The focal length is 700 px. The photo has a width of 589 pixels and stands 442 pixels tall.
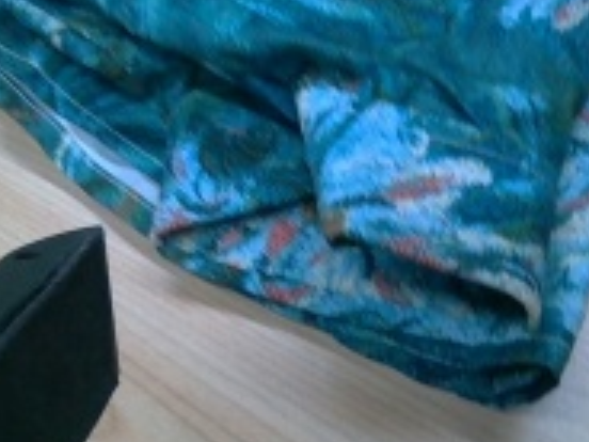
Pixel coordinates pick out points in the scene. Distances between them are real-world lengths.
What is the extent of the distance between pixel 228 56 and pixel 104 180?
1.98 inches

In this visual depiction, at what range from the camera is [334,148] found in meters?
0.14

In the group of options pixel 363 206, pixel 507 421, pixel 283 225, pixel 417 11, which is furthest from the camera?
pixel 417 11

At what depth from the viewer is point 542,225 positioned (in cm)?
13.9

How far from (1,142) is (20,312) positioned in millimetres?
143

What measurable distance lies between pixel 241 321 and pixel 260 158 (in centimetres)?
4.1

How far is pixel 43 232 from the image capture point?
0.611 ft

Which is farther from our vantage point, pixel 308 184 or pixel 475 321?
pixel 308 184

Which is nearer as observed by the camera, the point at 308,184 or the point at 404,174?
the point at 404,174

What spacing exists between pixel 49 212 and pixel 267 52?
75 millimetres

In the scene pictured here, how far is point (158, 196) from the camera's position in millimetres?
183

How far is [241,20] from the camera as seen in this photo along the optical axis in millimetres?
163

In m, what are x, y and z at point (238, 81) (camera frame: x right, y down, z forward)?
(-0.013, -0.034, 0.173)

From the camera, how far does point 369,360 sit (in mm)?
161

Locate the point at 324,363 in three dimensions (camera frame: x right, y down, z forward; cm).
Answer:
(0.7, 3.3, 16.2)

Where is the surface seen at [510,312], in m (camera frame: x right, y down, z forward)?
(0.045, 0.019, 0.142)

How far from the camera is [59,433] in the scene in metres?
0.08

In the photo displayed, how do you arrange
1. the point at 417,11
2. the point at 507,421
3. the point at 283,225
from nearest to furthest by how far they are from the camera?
the point at 507,421 → the point at 283,225 → the point at 417,11

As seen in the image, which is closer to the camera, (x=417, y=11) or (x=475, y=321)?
(x=475, y=321)

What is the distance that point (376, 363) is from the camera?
0.16 m

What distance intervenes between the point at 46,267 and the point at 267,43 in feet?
0.30

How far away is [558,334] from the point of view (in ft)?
0.45

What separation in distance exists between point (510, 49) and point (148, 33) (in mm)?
90
